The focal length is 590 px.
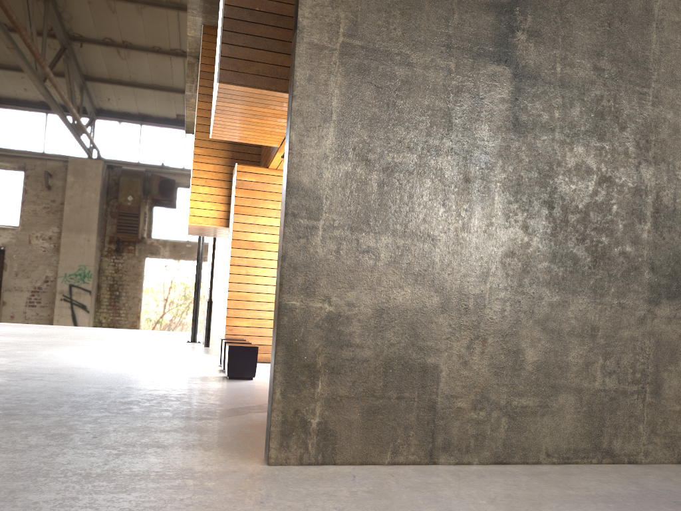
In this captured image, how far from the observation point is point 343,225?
3199 millimetres

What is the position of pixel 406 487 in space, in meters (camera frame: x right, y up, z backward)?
(0.32, -0.97, -2.81)

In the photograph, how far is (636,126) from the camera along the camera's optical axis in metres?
3.70

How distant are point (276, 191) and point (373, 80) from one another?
20.3 feet

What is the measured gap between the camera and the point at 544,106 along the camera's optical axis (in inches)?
139

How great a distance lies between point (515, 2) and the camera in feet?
11.5

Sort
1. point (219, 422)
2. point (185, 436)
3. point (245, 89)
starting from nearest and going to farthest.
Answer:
point (185, 436)
point (219, 422)
point (245, 89)

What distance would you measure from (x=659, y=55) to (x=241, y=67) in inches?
152

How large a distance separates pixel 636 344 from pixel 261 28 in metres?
4.69

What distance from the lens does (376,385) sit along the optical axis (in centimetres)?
321

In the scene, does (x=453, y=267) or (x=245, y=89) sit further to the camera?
(x=245, y=89)

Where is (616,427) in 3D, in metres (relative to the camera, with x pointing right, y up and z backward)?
(1.68, -0.87, -3.58)

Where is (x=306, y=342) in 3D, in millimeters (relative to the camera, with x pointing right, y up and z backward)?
(-178, -308, -3123)

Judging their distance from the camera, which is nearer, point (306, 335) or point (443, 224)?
point (306, 335)

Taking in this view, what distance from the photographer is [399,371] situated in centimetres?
325

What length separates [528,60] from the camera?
11.6ft

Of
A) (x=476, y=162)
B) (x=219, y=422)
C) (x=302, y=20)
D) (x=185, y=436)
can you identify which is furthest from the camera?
(x=219, y=422)

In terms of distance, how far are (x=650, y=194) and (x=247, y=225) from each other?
647cm

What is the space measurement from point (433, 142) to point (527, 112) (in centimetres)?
64

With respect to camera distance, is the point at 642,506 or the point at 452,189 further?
the point at 452,189

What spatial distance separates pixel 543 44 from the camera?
3556 mm

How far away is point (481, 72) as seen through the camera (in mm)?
3443

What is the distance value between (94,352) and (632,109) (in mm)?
8314
